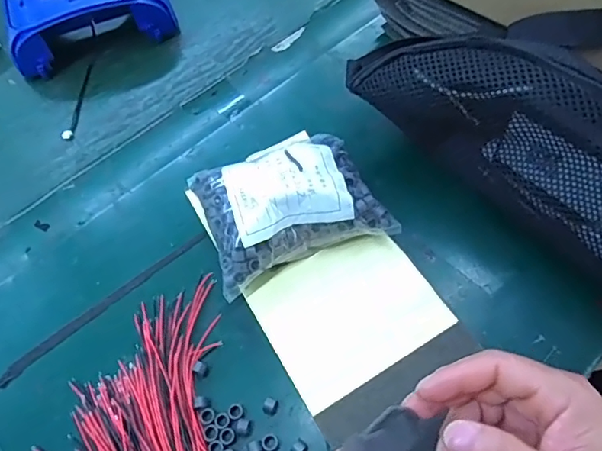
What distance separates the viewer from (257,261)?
362mm

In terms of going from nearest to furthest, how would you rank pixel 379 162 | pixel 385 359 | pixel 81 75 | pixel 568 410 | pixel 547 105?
pixel 568 410, pixel 547 105, pixel 385 359, pixel 379 162, pixel 81 75

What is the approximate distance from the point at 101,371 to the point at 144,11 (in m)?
0.354

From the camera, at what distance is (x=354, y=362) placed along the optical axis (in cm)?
35.1

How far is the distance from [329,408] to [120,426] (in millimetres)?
138

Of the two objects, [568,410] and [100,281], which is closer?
[568,410]

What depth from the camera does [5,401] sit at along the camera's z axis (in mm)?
353

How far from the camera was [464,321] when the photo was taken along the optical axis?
0.359 metres

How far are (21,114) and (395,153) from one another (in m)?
0.371

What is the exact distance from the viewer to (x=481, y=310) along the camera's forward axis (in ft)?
1.182

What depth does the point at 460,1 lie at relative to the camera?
42.3cm

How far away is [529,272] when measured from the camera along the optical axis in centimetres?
37.1

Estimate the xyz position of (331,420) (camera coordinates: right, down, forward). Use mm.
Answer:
(20, 127, 331)

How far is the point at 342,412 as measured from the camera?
0.333m

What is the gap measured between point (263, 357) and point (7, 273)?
0.222 metres

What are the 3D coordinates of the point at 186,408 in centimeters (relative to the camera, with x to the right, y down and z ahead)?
(-7.6, 12.2, 33.5)

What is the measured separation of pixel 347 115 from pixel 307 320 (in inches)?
7.80

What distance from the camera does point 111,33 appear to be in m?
0.548

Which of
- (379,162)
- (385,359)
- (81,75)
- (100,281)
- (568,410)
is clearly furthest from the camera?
(81,75)

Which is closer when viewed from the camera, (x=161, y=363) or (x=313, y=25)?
(x=161, y=363)

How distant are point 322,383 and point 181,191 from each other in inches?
7.88

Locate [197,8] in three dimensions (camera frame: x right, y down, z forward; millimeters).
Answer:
(-117, -244, 552)

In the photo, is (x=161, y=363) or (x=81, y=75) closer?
(x=161, y=363)
